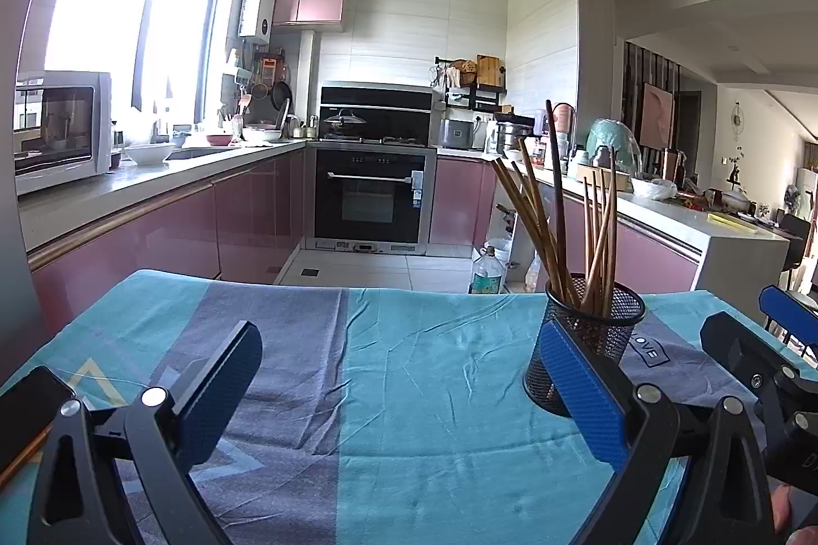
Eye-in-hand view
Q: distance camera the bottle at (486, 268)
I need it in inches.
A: Around 71.8 in.
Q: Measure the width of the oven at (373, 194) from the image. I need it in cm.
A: Around 86.5 cm.
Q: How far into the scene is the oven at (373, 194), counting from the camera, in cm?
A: Around 241.6 cm.
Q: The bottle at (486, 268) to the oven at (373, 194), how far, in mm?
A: Around 984 mm.
